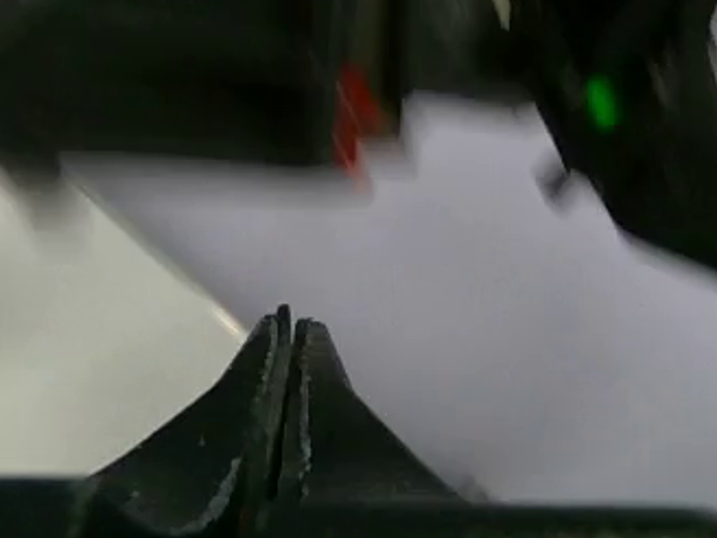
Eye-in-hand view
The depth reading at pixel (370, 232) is 744 mm.
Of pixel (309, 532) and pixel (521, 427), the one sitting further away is pixel (521, 427).
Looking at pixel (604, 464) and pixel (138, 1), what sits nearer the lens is pixel (138, 1).
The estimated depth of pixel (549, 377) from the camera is 739 mm.
